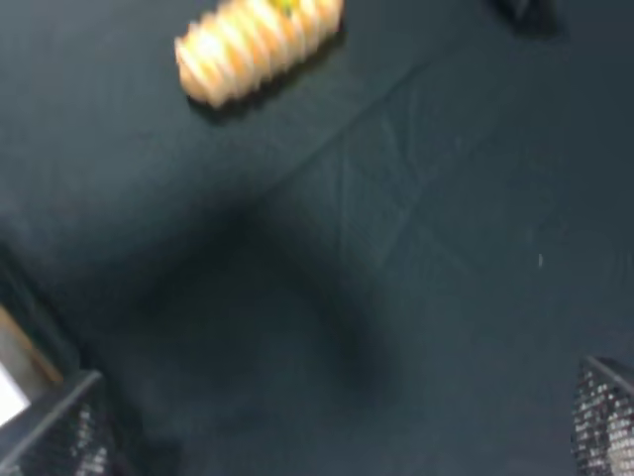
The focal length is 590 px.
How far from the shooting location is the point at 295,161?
0.447 m

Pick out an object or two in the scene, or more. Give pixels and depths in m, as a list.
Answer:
- roll [259,44]: 0.454 m

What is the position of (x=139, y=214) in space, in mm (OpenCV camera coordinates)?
(-125, -19, 426)

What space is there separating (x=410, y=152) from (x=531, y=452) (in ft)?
0.727

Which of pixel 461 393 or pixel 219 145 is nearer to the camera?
pixel 461 393

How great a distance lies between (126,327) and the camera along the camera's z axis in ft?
1.278

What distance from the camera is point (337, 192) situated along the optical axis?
43.5 centimetres

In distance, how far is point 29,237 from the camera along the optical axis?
414 millimetres

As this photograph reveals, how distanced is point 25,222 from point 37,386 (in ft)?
0.383

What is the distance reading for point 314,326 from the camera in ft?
1.286

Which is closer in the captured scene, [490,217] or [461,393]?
[461,393]

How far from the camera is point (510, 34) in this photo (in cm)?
50.3

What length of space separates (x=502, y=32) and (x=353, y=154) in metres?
0.176

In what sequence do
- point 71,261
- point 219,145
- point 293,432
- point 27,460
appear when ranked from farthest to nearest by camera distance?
point 219,145
point 71,261
point 293,432
point 27,460

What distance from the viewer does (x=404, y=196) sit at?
43.5cm

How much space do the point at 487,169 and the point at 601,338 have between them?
14.2 centimetres

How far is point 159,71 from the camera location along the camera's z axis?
482mm

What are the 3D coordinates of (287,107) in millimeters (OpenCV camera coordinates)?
(-21, -105, 468)
